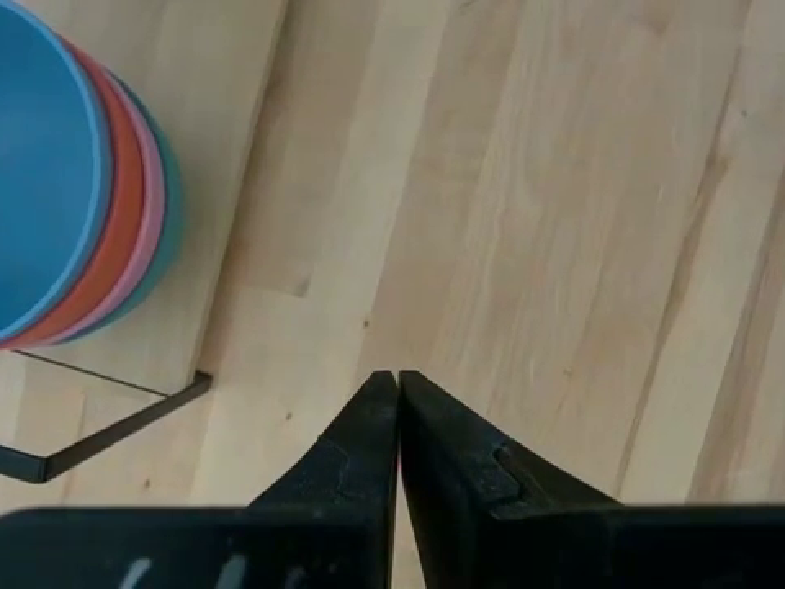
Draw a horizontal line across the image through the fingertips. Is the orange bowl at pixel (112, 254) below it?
No
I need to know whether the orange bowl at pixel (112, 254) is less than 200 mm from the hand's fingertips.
Yes
